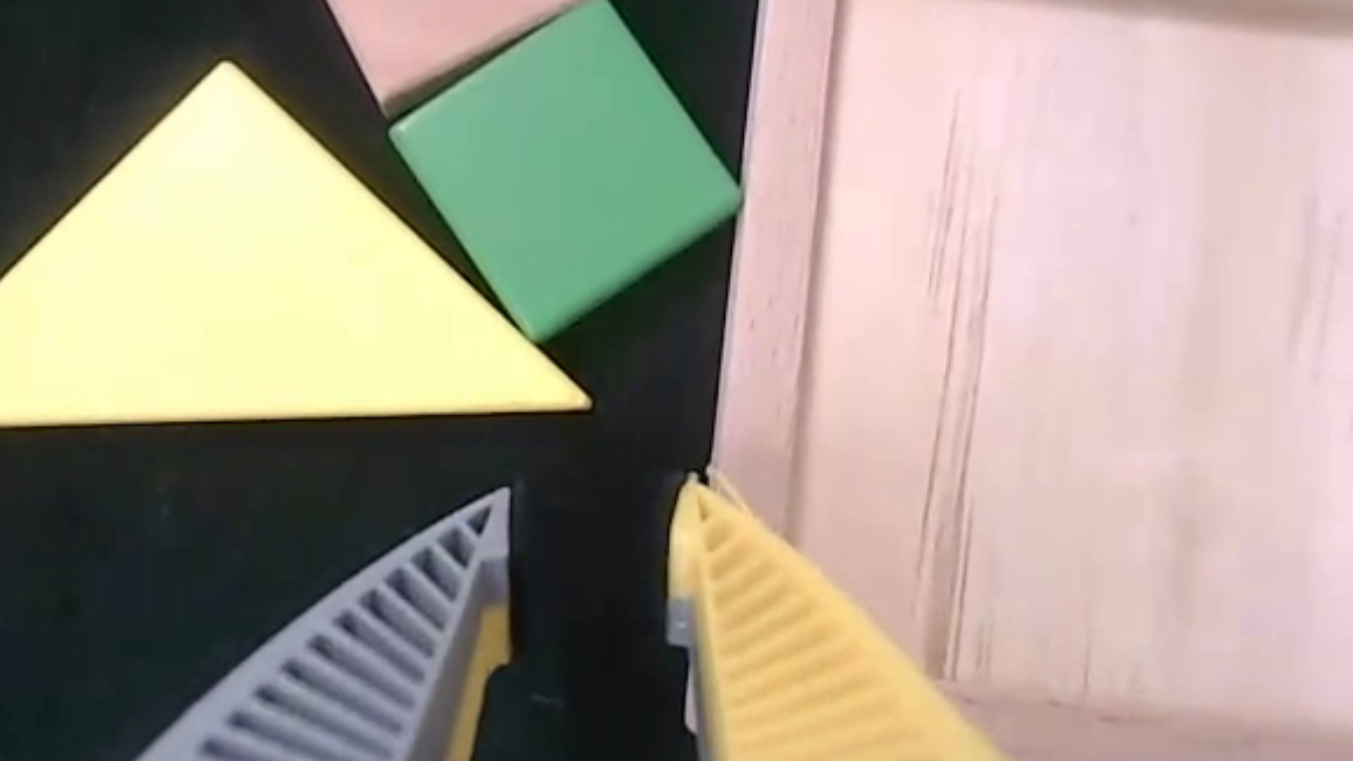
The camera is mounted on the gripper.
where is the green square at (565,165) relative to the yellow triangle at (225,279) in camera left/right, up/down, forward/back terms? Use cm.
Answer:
right 5.0 cm, up 1.6 cm, back 0.4 cm
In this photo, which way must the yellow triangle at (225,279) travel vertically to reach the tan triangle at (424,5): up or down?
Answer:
up
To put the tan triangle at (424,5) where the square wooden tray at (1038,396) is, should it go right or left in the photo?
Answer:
right
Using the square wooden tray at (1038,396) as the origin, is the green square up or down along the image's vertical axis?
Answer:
up
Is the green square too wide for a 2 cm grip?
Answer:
yes
